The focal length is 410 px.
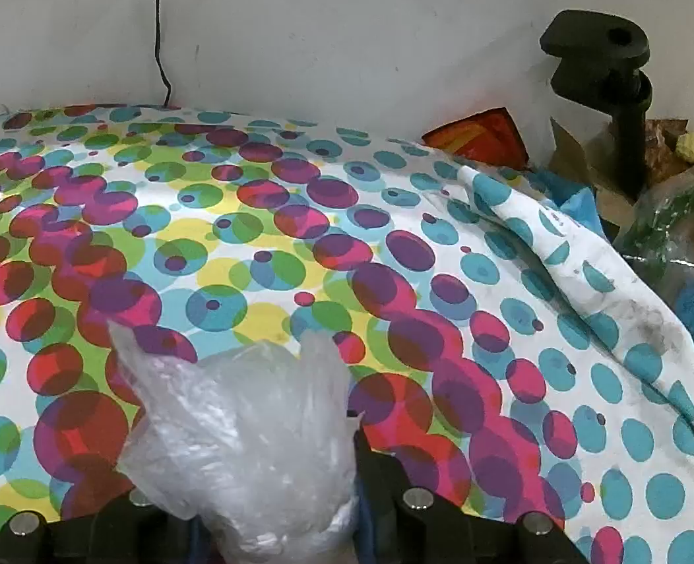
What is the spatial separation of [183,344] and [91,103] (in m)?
0.259

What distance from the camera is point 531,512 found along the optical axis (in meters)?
0.070

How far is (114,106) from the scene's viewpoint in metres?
0.265

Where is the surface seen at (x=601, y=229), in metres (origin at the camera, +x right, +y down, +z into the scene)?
(0.204, -0.045, 0.275)

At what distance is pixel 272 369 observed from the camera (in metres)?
0.085

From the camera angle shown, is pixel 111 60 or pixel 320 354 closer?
pixel 320 354

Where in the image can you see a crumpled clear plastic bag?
(245, 436)

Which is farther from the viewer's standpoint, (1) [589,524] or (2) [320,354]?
(1) [589,524]

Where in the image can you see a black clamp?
[608, 80]

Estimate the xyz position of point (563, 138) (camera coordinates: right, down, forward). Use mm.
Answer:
(187, -121, 293)

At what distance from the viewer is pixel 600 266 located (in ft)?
0.641

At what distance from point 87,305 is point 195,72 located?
0.210 meters

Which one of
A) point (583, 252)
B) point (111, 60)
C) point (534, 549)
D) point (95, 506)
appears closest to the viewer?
point (534, 549)

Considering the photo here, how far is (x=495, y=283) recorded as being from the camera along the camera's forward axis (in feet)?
0.689

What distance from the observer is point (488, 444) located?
0.140 meters

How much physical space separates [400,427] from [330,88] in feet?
0.814

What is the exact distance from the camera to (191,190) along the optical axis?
0.207 metres

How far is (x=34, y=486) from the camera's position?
0.284ft

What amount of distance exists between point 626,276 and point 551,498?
132 millimetres
